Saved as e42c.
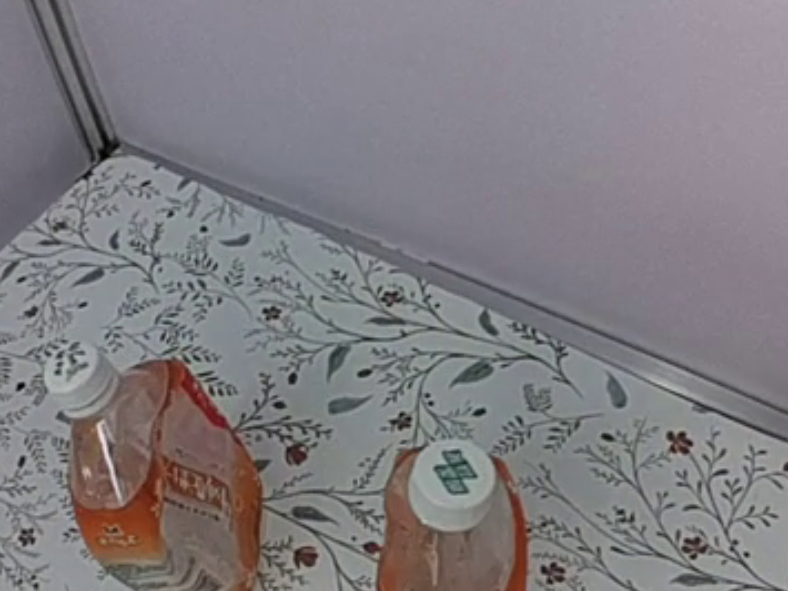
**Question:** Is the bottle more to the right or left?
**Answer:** Left.

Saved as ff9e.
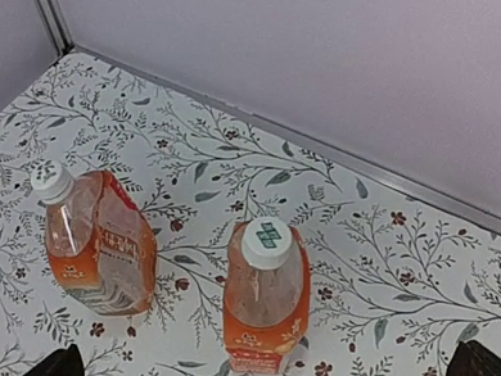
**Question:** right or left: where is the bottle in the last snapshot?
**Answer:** Left.

